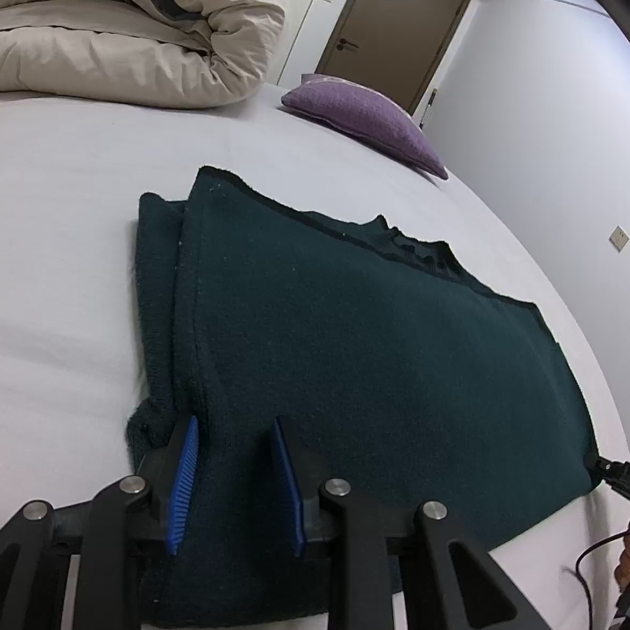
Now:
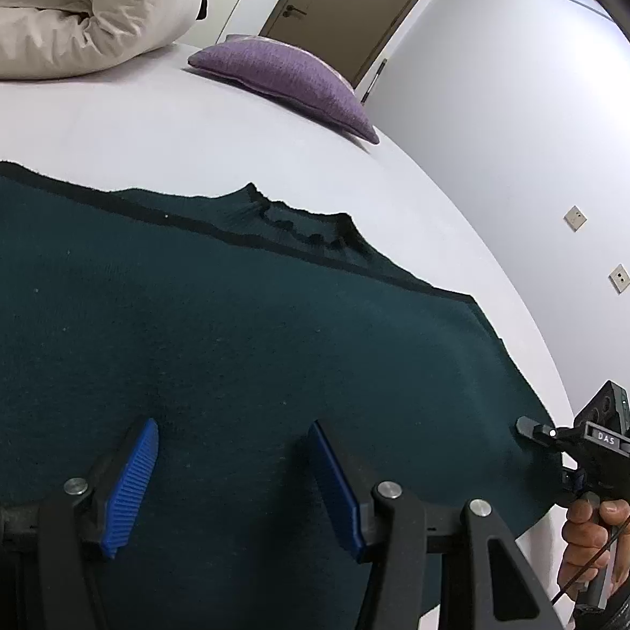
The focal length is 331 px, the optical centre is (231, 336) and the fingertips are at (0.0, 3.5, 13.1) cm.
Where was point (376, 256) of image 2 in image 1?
[466, 275]
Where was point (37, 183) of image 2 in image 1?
[252, 195]
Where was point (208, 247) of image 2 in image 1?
[374, 259]
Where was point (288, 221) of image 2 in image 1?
[411, 245]
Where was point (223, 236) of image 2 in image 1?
[379, 252]
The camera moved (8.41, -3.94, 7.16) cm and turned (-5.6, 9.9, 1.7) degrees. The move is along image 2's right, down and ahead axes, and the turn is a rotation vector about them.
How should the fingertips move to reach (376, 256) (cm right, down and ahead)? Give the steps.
Same point in image 1: (466, 275)
Lens distortion: too large to triangulate
Estimated depth ≈ 27.2 cm
Right of the camera ≈ 13.1 cm
Down from the camera ≈ -7.2 cm
Offset = (right, down, depth) - fingertips = (13.1, -7.2, 27.2) - (0.0, 3.5, 13.1) = (13.1, -10.7, 14.1) cm
Between the fingers? no
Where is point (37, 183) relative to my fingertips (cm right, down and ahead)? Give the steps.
Same point in image 1: (252, 195)
Lens distortion: too large to triangulate
Estimated depth ≈ 15.3 cm
Right of the camera ≈ -11.3 cm
Down from the camera ≈ -8.9 cm
Offset = (right, down, depth) - fingertips = (-11.3, -8.9, 15.3) - (0.0, 3.5, 13.1) = (-11.3, -12.4, 2.2) cm
Between the fingers? no
